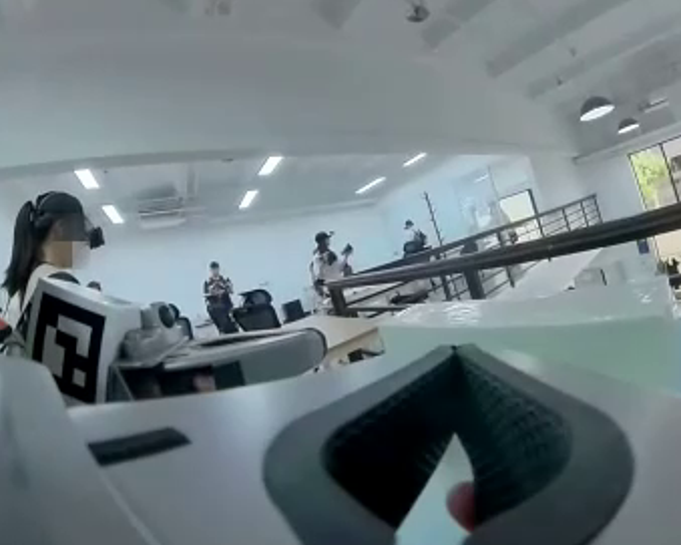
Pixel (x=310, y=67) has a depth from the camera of 271 centimeters.
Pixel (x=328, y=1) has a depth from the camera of 245 centimeters.
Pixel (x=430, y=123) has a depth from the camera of 339 centimeters.
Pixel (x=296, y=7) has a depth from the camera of 249 centimeters.
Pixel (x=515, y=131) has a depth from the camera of 430 centimeters.
